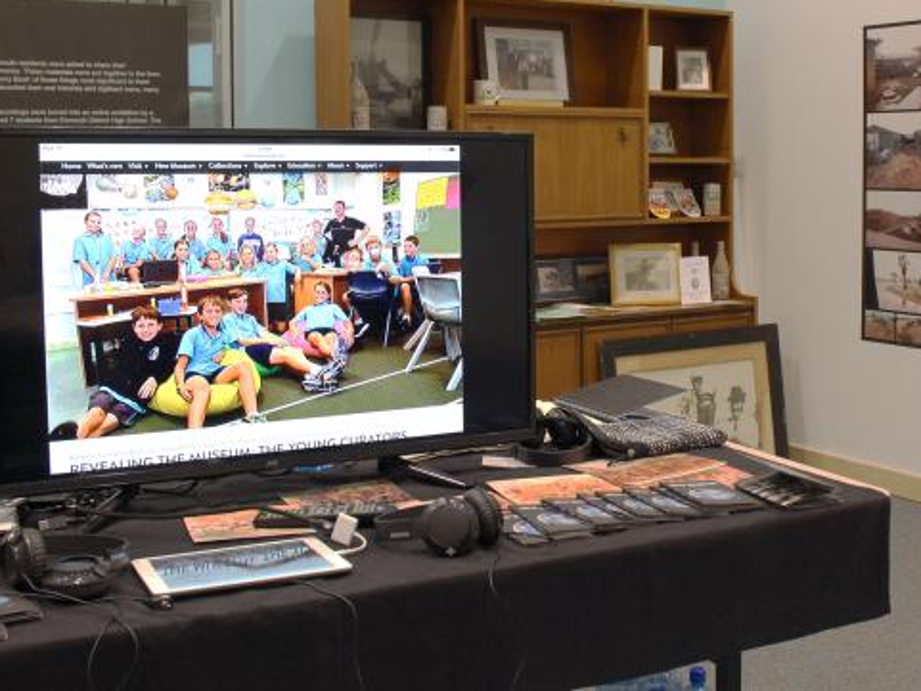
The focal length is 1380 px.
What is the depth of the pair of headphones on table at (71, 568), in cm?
176.1
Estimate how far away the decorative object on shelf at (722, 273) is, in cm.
587.5
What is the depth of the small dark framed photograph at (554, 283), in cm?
560.9
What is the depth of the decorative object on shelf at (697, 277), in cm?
577.3
